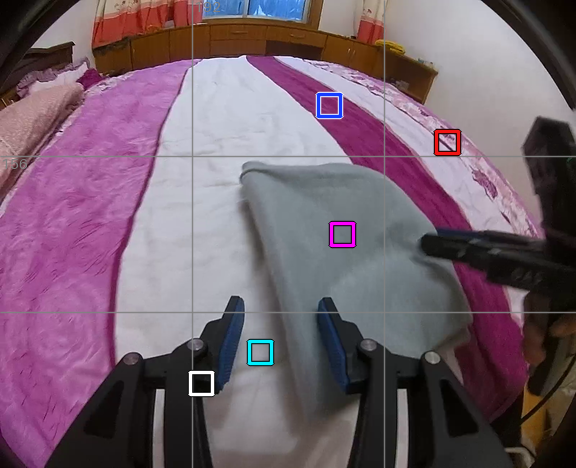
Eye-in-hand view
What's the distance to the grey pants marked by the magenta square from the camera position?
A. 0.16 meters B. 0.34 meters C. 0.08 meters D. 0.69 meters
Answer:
A
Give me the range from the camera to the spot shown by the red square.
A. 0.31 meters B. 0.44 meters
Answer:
B
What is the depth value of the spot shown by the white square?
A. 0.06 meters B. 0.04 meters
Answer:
A
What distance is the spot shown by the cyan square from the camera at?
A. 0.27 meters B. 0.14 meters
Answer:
B
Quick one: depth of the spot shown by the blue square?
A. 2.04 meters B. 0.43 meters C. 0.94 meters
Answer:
B
